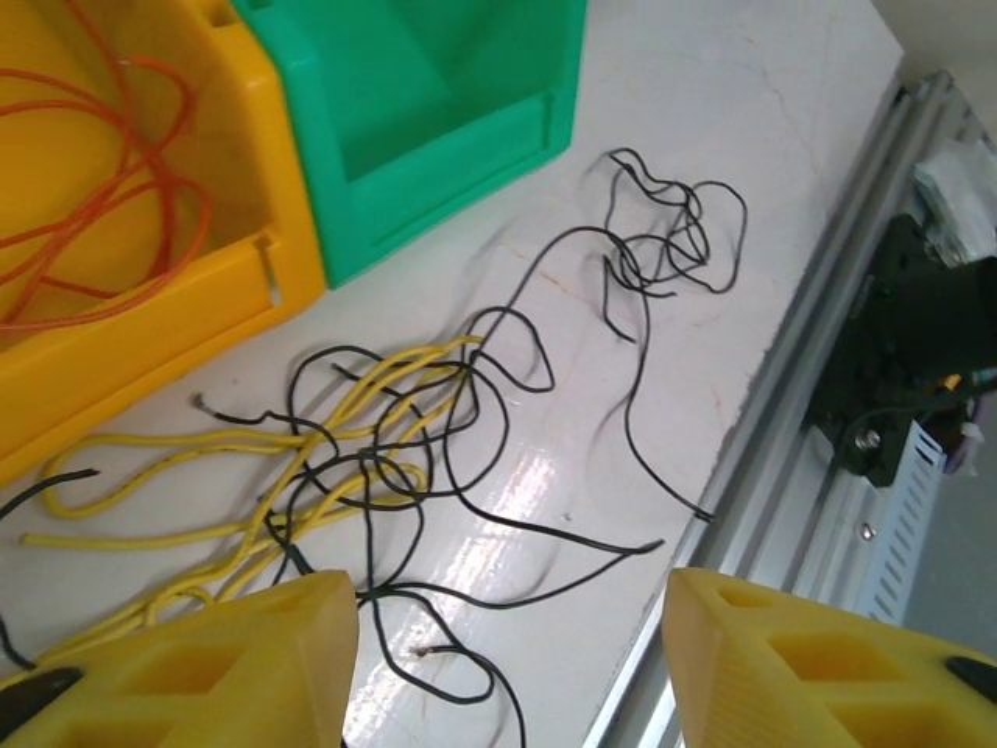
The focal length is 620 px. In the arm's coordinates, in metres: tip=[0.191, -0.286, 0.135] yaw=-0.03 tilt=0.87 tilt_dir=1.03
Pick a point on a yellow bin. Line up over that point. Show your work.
Yellow bin: at (67, 377)
Going straight down, the gripper lands at: (322, 575)
Offset right in the picture ≈ -0.070 m
Offset up in the picture ≈ 0.046 m
Picture right, in the arm's axes = (cos(yaw), sin(yaw)) = (cos(-0.03), sin(-0.03)) = (1.000, -0.030)
Picture up, in the arm's axes = (-sin(yaw), cos(yaw)) = (0.030, 1.000)
Move = offset right · picture right + offset up · picture up = -0.070 · (1.000, -0.030) + 0.046 · (0.030, 1.000) = (-0.069, 0.048) m
Goal = tip + move = (0.191, -0.286) + (-0.069, 0.048) = (0.122, -0.238) m
Length of the move = √((-0.069)² + 0.048²) = 0.084 m
Lined up already (within 0.02 m)? 0.084 ≥ 0.02, so no
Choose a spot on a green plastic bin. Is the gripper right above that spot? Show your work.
Green plastic bin: at (427, 102)
Going straight down, the gripper lands at: (322, 575)
Offset right in the picture ≈ 0.028 m
Offset up in the picture ≈ 0.182 m
Picture right, in the arm's axes = (cos(yaw), sin(yaw)) = (cos(-0.03), sin(-0.03)) = (1.000, -0.030)
Picture up, in the arm's axes = (-sin(yaw), cos(yaw)) = (0.030, 1.000)
Move = offset right · picture right + offset up · picture up = 0.028 · (1.000, -0.030) + 0.182 · (0.030, 1.000) = (0.033, 0.181) m
Goal = tip + move = (0.191, -0.286) + (0.033, 0.181) = (0.224, -0.105) m
Length of the move = √(0.033² + 0.181²) = 0.184 m
Lined up (within 0.02 m)? 0.184 ≥ 0.02, so no
